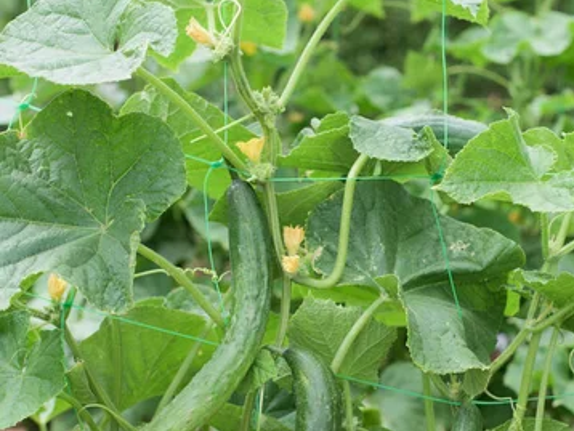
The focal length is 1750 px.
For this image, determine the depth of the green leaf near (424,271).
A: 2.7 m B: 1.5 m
B
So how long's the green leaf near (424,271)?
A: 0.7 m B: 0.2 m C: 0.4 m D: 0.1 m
B
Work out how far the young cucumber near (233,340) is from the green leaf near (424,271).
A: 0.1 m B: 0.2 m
B
